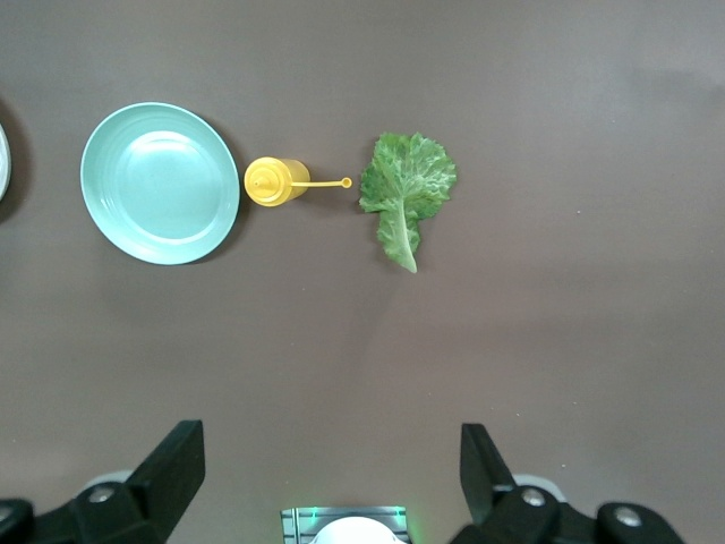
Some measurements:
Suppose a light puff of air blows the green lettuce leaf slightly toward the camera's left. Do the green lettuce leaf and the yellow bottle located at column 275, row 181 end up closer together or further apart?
closer together
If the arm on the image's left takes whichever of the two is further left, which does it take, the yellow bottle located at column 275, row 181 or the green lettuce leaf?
the yellow bottle
